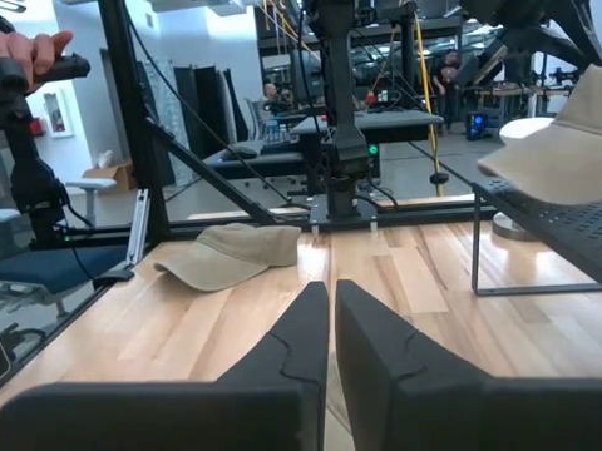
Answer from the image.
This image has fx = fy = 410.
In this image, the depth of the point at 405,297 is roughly 50 centimetres.
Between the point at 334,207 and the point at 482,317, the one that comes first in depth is the point at 482,317.
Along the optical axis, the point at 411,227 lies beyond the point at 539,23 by 36 centimetres.
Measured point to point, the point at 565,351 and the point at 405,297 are 17 centimetres apart.
